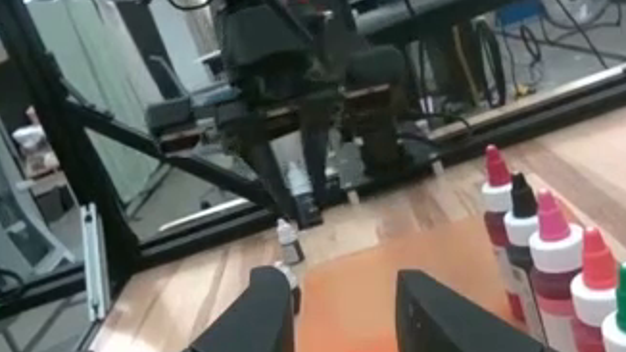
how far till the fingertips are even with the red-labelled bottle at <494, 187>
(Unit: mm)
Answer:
~278 mm
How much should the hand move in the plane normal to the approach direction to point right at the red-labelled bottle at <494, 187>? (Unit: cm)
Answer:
Right 12.2 cm, down 8.6 cm
